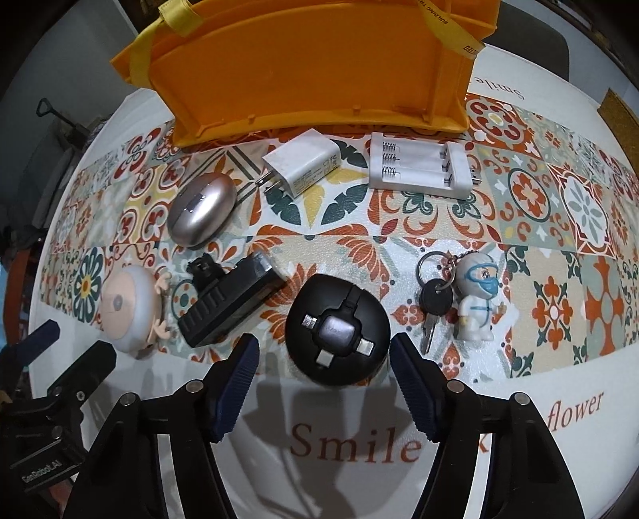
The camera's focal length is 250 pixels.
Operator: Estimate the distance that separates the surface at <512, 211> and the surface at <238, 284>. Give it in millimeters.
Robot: Looks like 202 mm.
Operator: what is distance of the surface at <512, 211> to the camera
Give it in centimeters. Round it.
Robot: Roughly 15 cm.
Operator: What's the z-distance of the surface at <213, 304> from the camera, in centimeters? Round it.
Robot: It's about 13 cm away.
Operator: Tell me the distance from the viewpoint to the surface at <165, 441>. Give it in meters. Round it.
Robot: The surface at <165, 441> sits about 0.13 m away.
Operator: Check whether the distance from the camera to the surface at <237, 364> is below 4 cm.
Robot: No.
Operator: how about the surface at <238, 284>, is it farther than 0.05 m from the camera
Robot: Yes.
